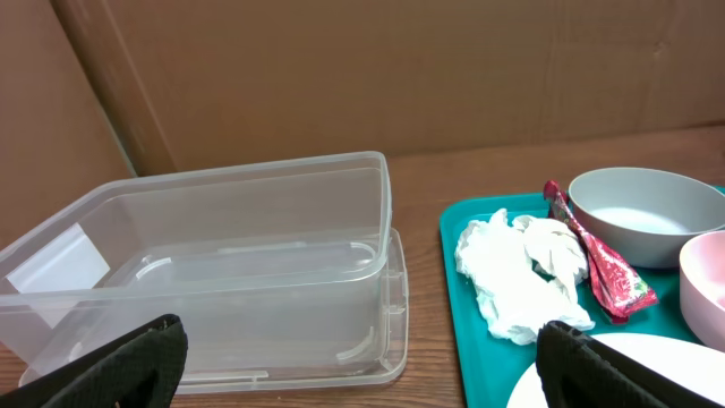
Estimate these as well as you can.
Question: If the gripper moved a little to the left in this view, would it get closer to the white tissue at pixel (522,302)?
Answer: No

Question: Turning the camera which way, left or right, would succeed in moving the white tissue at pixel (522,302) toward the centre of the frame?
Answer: Right

